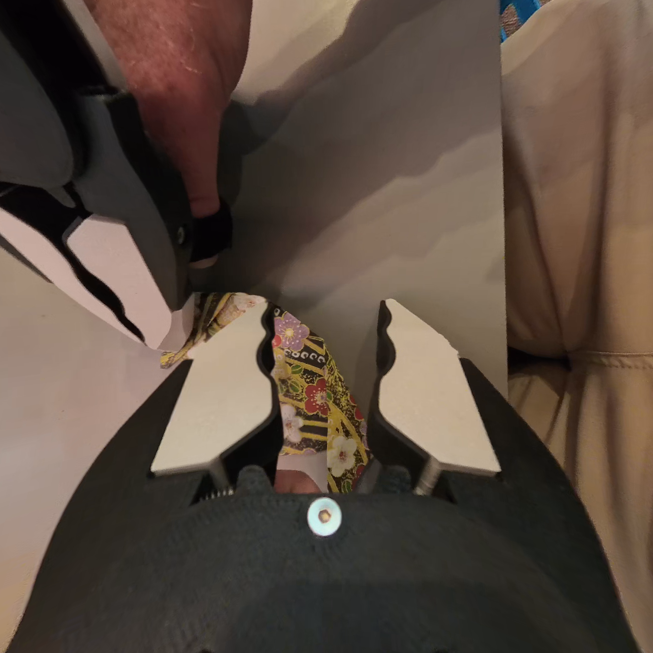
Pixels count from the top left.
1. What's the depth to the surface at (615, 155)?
14.7 cm
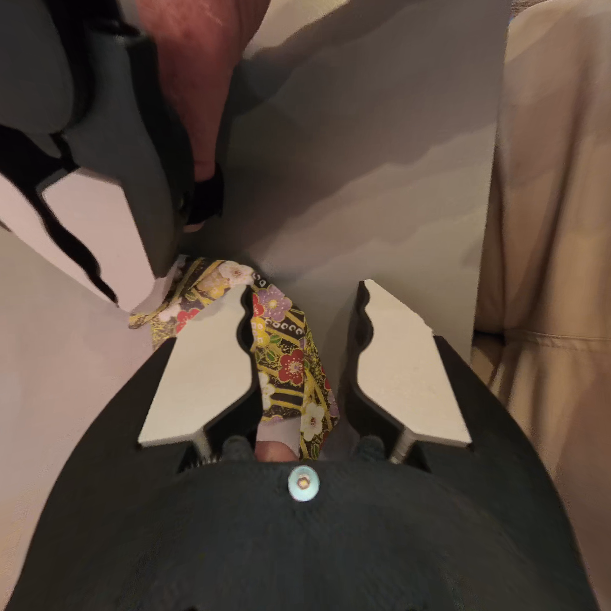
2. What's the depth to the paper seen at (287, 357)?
14.5 cm
